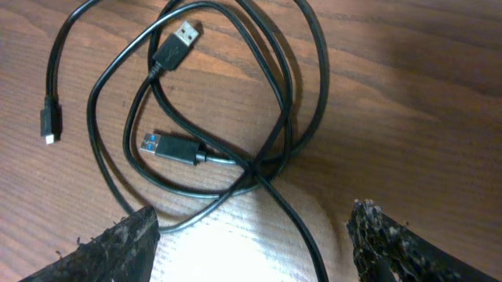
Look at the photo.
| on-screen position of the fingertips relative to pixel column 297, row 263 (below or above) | Above. |
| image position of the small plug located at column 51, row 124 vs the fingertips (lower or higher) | Higher. |
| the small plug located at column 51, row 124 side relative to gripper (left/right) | Left. |
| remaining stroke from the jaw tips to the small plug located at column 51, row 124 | 4.0 in. |
